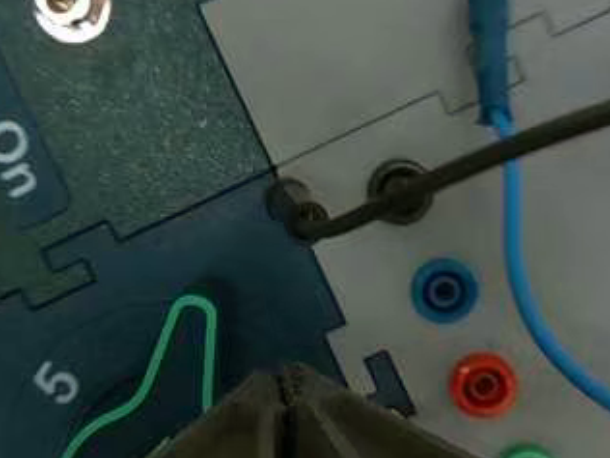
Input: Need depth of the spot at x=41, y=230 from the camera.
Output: 17.4 centimetres.
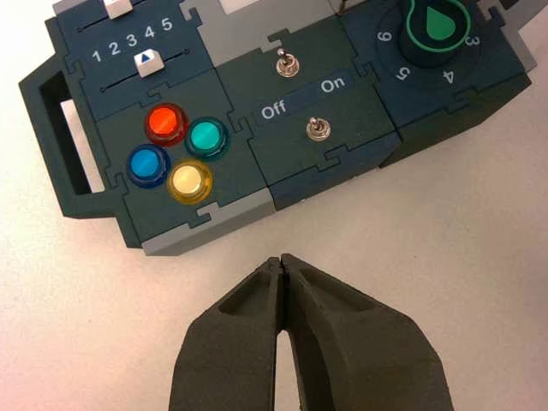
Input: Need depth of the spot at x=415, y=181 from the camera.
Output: 34.4 centimetres.
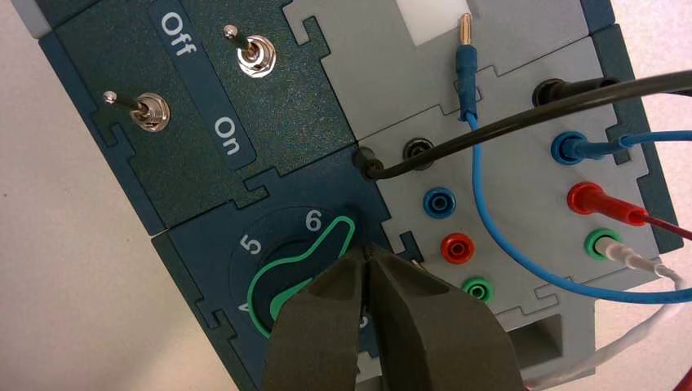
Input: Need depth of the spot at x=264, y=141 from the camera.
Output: 15.0 centimetres.
